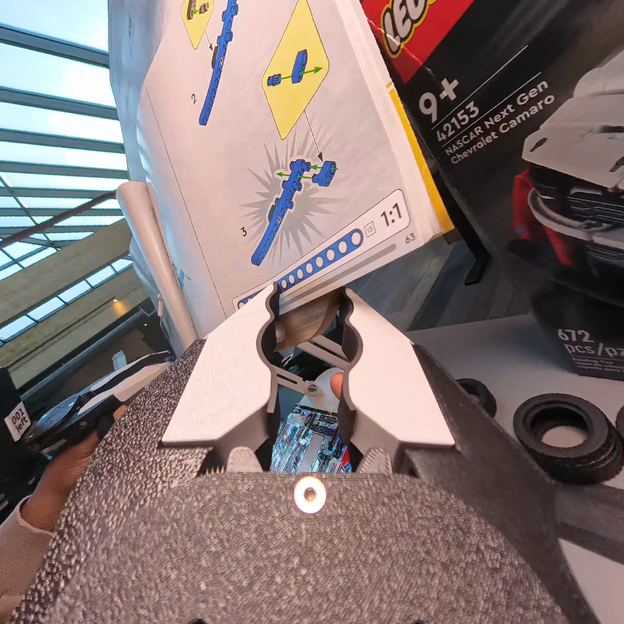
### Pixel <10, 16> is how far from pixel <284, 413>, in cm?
517.6 centimetres.

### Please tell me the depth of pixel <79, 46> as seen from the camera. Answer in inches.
127.1 inches.

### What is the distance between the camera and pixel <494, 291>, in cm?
142.0 centimetres.

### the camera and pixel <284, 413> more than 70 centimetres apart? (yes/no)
No.

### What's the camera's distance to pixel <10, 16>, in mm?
2797 millimetres.

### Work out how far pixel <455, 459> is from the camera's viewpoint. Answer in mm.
59 millimetres.

